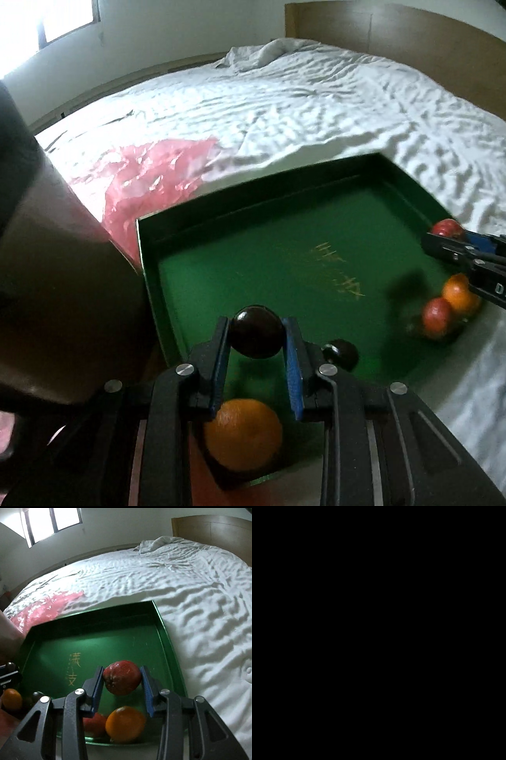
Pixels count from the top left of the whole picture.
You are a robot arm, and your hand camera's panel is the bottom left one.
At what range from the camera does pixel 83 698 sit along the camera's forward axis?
71 millimetres

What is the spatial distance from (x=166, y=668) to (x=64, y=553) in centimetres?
199.6

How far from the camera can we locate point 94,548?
55.18 inches

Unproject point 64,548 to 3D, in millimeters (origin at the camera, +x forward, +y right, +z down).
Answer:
(1275, -906, -1301)

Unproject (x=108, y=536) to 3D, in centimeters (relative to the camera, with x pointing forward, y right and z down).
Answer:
(129.9, -24.4, -142.3)

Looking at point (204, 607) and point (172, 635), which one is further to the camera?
point (204, 607)

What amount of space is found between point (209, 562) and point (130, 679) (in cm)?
64.0

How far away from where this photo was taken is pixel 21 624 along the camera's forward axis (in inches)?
11.79

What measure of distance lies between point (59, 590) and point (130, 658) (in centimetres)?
46.1

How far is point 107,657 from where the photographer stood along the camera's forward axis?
0.18 m

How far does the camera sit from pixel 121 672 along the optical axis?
9.4 centimetres

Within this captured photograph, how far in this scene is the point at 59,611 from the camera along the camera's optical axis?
0.934ft

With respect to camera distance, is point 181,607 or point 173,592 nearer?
point 181,607

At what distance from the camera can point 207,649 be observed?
0.15 m

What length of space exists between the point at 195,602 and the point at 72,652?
10.91 inches

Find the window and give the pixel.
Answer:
[51,523]

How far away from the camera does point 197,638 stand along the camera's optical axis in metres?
0.17

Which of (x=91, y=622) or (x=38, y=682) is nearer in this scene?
(x=38, y=682)

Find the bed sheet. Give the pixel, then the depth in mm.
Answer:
(193, 591), 255 mm
